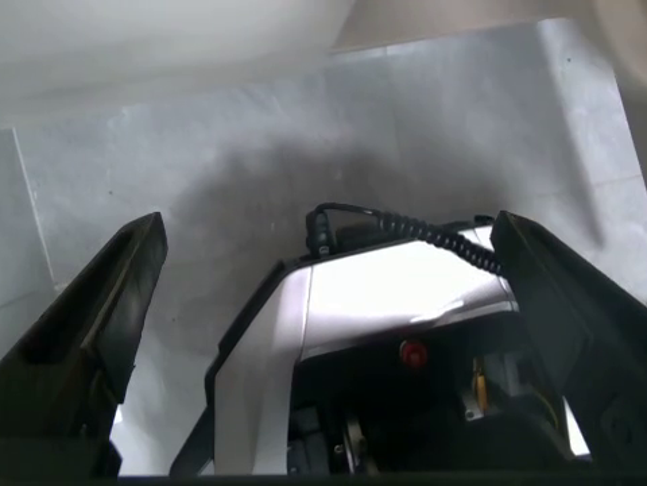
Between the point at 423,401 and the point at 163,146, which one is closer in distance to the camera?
the point at 423,401

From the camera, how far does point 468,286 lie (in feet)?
1.575

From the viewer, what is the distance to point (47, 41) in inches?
12.67

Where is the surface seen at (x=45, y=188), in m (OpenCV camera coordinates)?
(-0.422, -0.083, 0.637)

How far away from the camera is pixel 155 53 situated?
0.399 metres

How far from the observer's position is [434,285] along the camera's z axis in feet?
1.552

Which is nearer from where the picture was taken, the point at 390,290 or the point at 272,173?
the point at 390,290

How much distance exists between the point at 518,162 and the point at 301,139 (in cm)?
35.8

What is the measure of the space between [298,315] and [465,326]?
187mm

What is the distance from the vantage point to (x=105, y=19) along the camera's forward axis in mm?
314

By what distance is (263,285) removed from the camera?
0.480 m

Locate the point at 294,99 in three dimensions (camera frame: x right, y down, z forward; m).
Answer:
(-0.046, -0.220, 0.673)

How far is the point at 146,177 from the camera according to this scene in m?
0.657

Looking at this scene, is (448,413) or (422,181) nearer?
(448,413)

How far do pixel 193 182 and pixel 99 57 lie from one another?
11.84 inches

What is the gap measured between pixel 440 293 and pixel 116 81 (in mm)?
408

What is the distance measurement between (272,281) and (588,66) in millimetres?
640

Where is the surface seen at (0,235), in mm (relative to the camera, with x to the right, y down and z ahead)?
(-427, -10, 551)

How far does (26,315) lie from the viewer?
576 mm

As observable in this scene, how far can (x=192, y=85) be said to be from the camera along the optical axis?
518 mm

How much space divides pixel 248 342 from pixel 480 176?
0.477 meters
